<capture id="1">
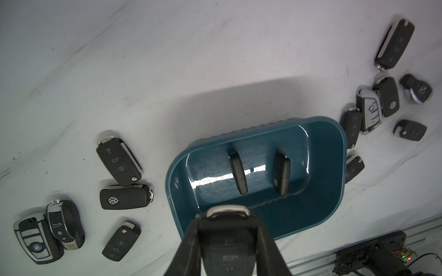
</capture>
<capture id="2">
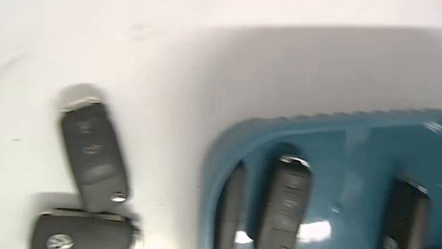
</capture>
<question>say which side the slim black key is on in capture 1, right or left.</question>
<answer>left</answer>
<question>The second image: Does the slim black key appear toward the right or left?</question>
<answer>left</answer>
